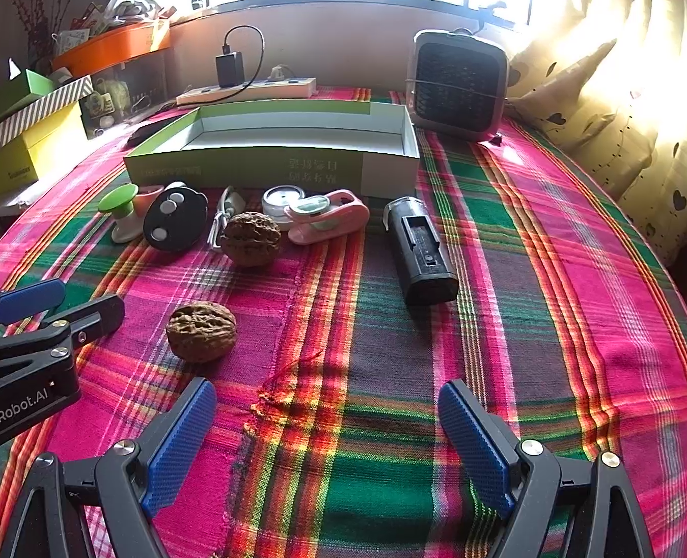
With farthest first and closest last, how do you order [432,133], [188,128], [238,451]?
[432,133] > [188,128] > [238,451]

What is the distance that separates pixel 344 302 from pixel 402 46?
0.61 metres

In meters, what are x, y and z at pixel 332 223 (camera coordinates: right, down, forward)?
(-0.006, -0.032, 0.177)

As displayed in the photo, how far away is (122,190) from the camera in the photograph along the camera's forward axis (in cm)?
17.7

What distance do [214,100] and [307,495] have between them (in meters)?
0.59

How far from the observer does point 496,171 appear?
0.28 metres

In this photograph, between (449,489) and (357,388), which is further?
(357,388)

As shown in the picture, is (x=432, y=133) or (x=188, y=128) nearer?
(x=188, y=128)

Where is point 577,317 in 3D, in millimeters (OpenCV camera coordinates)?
(142, 20, 149)

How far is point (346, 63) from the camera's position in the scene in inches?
21.33

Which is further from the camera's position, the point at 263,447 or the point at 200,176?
the point at 200,176

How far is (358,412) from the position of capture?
0.367 feet

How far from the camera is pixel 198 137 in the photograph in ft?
1.04

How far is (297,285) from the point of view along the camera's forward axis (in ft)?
0.52

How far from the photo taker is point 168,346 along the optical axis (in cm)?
12.8

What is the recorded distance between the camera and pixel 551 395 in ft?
0.38

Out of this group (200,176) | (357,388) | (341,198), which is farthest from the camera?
(200,176)

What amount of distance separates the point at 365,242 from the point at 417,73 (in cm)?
25.6

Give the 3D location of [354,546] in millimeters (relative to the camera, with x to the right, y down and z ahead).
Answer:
(5, 87, 75)

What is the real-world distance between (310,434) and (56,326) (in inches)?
4.41

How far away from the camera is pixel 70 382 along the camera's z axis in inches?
2.78

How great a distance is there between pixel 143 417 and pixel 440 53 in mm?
405

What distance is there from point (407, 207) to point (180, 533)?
0.616 feet
